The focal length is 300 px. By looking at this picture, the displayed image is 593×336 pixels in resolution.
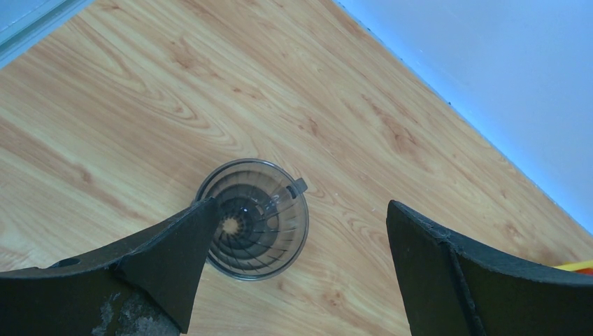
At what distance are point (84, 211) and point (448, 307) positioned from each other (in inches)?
12.02

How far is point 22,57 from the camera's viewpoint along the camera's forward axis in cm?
28.3

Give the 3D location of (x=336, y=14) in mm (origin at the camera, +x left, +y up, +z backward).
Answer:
(-59, 267, -514)

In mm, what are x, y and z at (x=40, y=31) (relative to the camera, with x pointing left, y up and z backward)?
(263, 140, -301)

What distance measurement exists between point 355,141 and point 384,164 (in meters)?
0.061

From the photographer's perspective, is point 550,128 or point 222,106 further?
point 550,128

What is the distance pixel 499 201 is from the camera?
58.8cm

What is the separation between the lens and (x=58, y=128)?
0.281 metres

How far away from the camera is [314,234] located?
0.378m

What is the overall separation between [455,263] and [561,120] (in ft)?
2.146

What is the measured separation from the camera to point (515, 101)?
22.15 inches

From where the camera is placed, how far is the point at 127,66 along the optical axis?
0.327 meters

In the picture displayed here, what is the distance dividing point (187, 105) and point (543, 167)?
732mm

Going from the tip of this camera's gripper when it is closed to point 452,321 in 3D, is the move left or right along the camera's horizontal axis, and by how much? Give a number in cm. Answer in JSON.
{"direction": "right", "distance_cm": 4.4}

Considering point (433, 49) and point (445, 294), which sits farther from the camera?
point (433, 49)

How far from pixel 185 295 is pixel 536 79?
63.6 cm

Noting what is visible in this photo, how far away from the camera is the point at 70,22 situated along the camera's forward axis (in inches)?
12.24

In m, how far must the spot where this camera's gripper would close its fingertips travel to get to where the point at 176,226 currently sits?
0.061

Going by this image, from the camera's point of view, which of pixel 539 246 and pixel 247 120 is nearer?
pixel 247 120

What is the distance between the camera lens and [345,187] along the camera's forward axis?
421mm

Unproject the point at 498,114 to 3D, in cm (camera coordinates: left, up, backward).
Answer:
(-39.1, 11.2, -59.5)

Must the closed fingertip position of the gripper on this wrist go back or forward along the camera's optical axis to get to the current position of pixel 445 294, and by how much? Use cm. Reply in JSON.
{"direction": "back", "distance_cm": 6.1}

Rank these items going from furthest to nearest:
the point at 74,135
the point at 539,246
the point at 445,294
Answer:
the point at 539,246
the point at 74,135
the point at 445,294

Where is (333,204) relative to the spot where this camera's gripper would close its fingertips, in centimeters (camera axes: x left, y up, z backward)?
(-4.4, -2.7, -25.5)

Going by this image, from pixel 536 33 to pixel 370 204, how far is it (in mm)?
372

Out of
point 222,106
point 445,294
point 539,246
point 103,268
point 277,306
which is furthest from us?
point 539,246

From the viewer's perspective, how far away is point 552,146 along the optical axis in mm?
606
